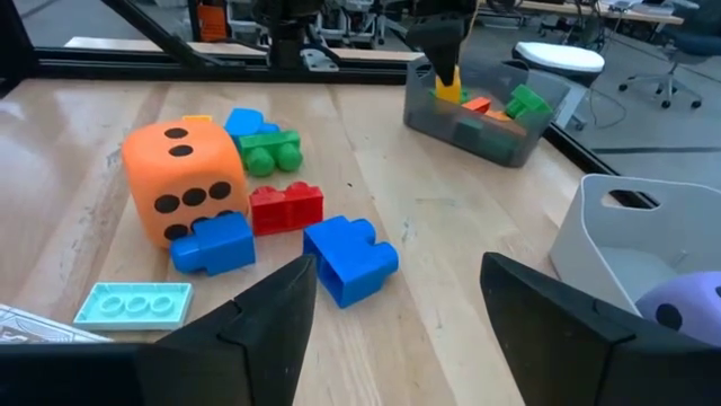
Q1. Should a gripper that must stay clear of the yellow block at [446, 91] avoid moving right from the orange die at [181, 158], as seen by the camera?
A1. yes

Q2. If I put my fingers on the right side of the long blue block at [124, 306], from the camera's view, are they between the long blue block at [124, 306] and the yellow block at [446, 91]?
A2. yes

Q3. Would a small pan to the left move the long blue block at [124, 306] closer to the edge of the picture?
A3. no

Q4. Suppose scene points in front of the lens get negative z values. Which object's z is the maximum of the two, the yellow block at [446, 91] or the orange die at [181, 158]?
A4. the orange die

Q5. If the gripper was sweeping rightward in the camera view to line up with the orange die at [181, 158] and stopped now, which describes its error, overshot or stopped short?
A5. overshot

